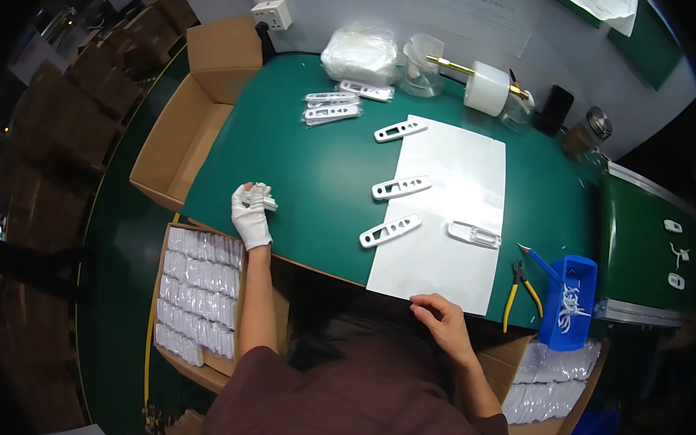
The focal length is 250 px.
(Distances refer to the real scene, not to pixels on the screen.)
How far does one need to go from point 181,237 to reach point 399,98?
0.694m

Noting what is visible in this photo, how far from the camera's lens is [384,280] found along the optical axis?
17.30 inches

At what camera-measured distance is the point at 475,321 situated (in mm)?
526

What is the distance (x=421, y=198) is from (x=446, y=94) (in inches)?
11.64

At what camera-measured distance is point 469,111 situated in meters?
0.510

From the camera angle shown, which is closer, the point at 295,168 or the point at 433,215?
the point at 433,215

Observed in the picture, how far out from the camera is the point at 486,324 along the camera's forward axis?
19.96 inches

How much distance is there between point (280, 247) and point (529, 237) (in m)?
0.543

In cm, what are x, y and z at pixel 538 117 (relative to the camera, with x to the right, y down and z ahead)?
(52.0, -27.6, 48.2)

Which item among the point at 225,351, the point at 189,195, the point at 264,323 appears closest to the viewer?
the point at 264,323

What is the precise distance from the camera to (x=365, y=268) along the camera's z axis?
0.453m

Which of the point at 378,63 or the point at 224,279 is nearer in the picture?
the point at 378,63

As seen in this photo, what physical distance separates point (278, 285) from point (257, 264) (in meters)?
0.224

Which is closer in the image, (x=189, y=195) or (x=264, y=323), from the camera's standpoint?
(x=264, y=323)

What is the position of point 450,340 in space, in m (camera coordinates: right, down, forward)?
(0.163, 0.194, 0.328)

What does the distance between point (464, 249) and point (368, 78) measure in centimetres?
46.3

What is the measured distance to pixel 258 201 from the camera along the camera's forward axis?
42.6 cm

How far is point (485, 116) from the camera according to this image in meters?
0.507

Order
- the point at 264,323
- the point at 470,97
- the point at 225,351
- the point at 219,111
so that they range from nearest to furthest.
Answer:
the point at 264,323, the point at 470,97, the point at 225,351, the point at 219,111

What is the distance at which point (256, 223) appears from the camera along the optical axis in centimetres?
42.4

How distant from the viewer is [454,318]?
341 millimetres

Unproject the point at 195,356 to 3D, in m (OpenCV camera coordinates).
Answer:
(-0.414, 0.372, 0.489)

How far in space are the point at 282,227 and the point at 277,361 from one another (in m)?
0.269
